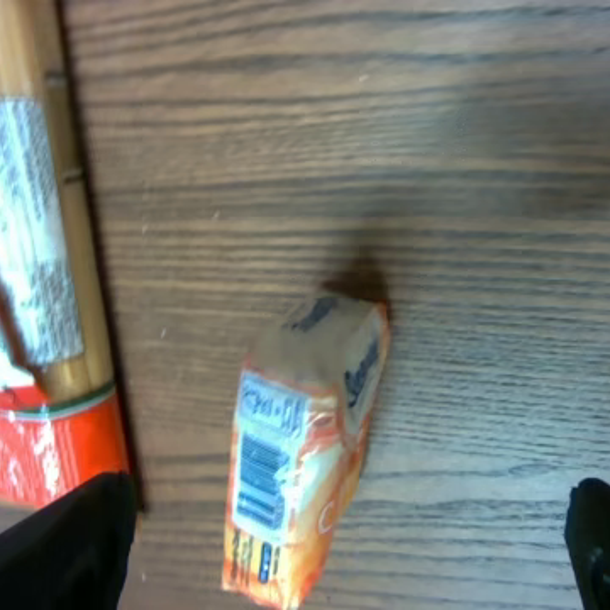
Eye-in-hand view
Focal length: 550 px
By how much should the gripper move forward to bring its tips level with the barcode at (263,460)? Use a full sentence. The forward distance from the fingertips along the gripper's axis to the barcode at (263,460) is 3 centimetres.
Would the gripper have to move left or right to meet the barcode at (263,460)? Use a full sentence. The barcode at (263,460) lies to the gripper's left.
